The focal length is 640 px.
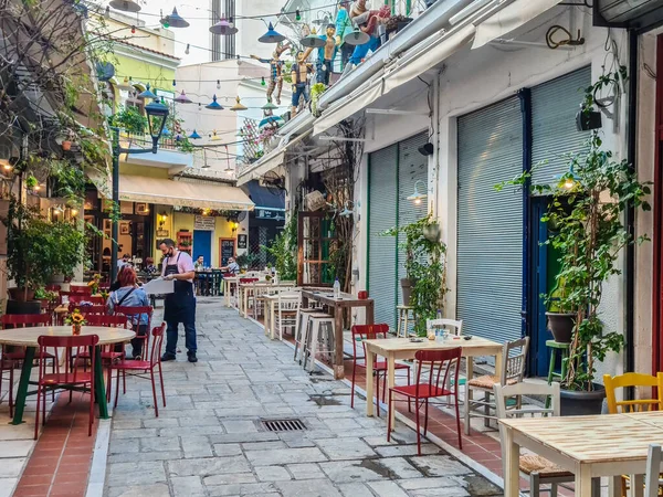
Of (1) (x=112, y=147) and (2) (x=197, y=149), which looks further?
(2) (x=197, y=149)

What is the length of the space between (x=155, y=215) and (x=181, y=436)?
61.1ft

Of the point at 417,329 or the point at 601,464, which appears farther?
the point at 417,329

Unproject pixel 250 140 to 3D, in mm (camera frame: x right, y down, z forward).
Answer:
(-2763, -3665, 21750)

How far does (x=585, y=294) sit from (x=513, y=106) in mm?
3072

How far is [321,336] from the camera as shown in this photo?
388 inches

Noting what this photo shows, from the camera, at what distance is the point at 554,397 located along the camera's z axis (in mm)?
3803

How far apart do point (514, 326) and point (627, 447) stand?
488cm

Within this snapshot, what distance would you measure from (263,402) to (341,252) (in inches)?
278

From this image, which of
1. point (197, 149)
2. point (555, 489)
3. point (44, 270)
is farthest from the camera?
point (197, 149)

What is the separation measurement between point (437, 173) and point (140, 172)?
15653mm

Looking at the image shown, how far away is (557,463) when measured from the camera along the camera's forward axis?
2.88 metres

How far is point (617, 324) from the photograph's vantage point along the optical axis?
18.5ft

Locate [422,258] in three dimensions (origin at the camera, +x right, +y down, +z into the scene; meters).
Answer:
(1.38, 0.16, 9.66)

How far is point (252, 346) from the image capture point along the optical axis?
10.6 m

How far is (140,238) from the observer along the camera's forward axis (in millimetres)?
23016

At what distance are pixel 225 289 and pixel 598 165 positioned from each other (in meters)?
13.4

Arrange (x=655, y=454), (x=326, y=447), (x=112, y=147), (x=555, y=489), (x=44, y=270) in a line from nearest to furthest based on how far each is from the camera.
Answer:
(x=655, y=454) < (x=555, y=489) < (x=326, y=447) < (x=44, y=270) < (x=112, y=147)

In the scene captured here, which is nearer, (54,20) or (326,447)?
(326,447)

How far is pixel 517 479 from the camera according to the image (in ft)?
10.7

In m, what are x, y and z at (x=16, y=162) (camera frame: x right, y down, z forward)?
(-4.84, -1.32, 9.82)

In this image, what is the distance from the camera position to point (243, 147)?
2428 centimetres

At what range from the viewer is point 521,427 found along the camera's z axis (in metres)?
3.16
